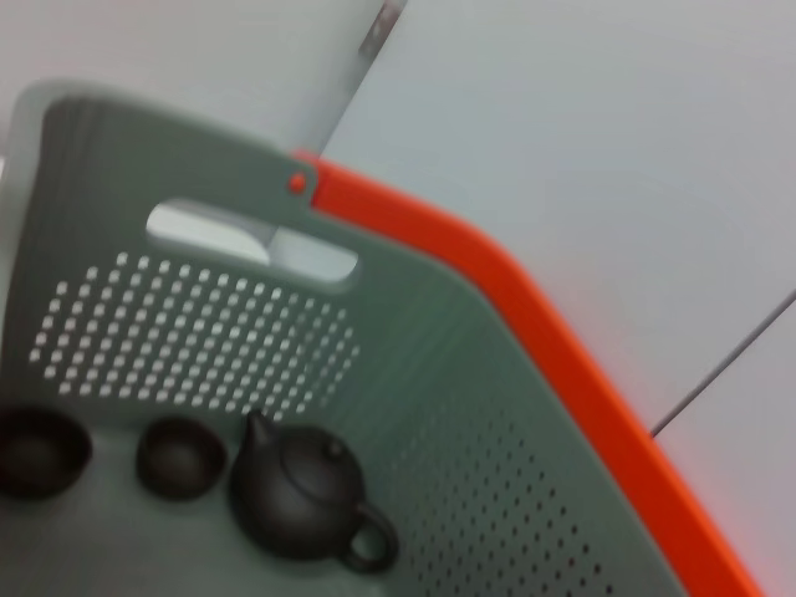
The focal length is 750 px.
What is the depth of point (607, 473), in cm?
34.4
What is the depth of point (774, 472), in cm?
30.8
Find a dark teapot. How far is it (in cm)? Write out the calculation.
Pixel: (296, 484)
Endpoints: (231, 473), (381, 514)
Apparent size = √((381 − 231)² + (514 − 473)²) = 156 px
True size ≈ 8.9 cm
Distance = focal length × true size ÷ apparent size = 750 × 8.9 ÷ 156 = 42.8 cm
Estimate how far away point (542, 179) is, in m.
0.443
